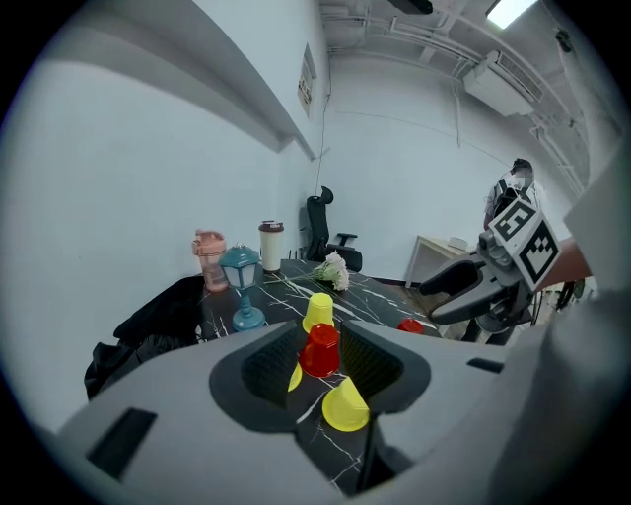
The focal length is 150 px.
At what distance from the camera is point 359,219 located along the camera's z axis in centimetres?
172.7

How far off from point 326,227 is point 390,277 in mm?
1126

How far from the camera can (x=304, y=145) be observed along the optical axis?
44.52 inches

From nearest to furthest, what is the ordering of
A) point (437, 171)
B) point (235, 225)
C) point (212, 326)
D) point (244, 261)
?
point (244, 261)
point (212, 326)
point (235, 225)
point (437, 171)

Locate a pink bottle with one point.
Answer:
(209, 259)

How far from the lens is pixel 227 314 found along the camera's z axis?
0.32 metres

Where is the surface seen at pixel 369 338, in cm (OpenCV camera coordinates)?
(3.0, 5.4, 7.8)

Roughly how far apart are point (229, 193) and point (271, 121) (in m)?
0.56

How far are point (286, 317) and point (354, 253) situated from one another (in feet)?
4.12

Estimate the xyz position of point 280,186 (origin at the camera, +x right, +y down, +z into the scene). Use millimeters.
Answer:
(-283, -467, 1052)

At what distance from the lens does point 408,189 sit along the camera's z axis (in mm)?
1536

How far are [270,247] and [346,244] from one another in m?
1.44

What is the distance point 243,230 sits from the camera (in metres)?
0.76

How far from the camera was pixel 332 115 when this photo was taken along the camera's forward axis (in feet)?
4.56

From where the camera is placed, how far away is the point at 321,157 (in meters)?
1.56

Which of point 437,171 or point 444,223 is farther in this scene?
point 444,223

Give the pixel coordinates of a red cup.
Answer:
(320, 350)

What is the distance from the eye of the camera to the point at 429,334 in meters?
0.30

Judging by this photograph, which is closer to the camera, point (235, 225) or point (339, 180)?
point (235, 225)
